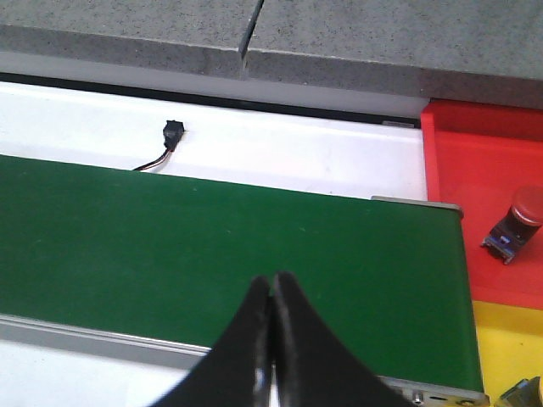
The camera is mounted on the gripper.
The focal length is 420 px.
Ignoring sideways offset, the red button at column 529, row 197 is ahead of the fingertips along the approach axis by 9.5 inches.
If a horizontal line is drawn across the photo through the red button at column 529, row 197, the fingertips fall below it.
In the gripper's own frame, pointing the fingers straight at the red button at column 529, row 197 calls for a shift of 8.6 inches to the right and 2.3 inches down.
